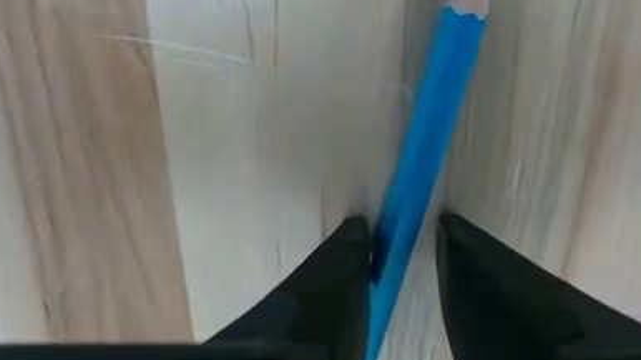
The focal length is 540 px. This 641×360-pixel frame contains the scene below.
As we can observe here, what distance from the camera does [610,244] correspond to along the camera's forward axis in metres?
0.10

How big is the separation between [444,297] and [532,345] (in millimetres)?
36

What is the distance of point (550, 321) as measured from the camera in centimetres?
6.3

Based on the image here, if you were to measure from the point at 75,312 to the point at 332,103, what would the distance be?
0.07 m

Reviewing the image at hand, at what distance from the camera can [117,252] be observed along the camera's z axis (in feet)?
0.34

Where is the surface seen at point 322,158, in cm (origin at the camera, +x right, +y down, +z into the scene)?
(0.1, -0.4, 9.1)

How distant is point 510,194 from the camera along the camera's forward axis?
3.65 inches

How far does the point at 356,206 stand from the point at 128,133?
0.134ft

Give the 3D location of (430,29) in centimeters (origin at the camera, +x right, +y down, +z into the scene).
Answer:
(1.7, -2.3, 8.1)

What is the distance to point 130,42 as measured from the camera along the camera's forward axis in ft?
0.28

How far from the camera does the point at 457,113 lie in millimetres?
86

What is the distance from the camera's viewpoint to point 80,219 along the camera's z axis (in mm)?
101

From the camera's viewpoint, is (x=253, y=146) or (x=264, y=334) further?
(x=253, y=146)

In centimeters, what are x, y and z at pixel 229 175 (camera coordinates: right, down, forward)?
(-1.6, -0.1, 9.5)

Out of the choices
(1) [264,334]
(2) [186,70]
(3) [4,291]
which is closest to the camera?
(1) [264,334]

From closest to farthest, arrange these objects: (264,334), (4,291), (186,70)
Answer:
(264,334), (186,70), (4,291)

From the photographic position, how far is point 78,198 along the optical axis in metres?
0.10

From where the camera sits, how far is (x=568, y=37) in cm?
8.0

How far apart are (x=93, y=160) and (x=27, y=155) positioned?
0.038 ft

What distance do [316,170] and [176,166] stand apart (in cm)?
2.4

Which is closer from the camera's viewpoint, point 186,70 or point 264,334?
point 264,334

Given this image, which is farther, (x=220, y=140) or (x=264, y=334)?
(x=220, y=140)

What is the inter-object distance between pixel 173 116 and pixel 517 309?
61 mm
